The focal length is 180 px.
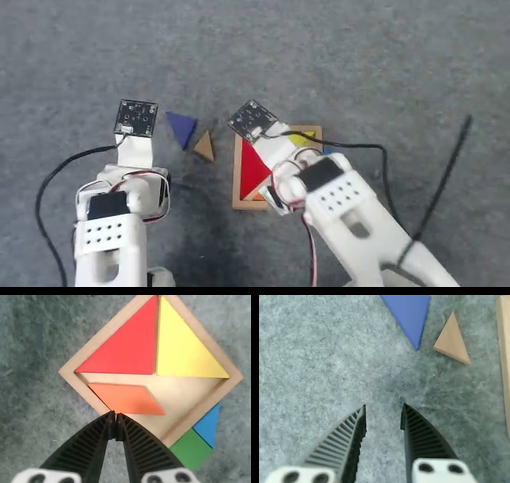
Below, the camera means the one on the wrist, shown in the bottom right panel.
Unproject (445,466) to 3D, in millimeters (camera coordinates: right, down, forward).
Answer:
(25, 32, 74)

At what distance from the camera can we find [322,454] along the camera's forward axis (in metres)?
0.084

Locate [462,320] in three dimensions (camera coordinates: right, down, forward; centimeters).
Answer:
(6.6, -5.9, 15.1)

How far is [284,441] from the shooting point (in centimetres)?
16.5

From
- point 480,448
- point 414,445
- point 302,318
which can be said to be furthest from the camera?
point 302,318

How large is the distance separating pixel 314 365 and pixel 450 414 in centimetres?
12.9

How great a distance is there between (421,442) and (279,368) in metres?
0.148

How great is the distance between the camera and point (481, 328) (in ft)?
0.489

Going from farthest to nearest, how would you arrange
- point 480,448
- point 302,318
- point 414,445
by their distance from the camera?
point 302,318 → point 480,448 → point 414,445

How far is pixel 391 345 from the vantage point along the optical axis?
0.157m

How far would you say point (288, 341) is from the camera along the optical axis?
6.56 inches

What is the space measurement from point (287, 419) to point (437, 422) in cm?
13.6

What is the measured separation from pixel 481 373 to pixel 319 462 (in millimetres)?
137

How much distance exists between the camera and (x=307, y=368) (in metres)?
0.165

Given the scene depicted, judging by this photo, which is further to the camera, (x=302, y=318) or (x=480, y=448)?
(x=302, y=318)

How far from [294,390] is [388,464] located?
0.358 ft

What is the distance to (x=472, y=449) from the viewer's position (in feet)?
0.482

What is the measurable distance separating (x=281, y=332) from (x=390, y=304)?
0.347 ft

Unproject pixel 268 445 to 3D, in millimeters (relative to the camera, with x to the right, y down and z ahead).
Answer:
(-109, 52, 166)

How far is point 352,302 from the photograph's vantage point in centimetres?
16.2

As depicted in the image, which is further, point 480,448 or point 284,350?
point 284,350

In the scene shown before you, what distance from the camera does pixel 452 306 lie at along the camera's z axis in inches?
5.99

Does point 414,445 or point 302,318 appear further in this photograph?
point 302,318
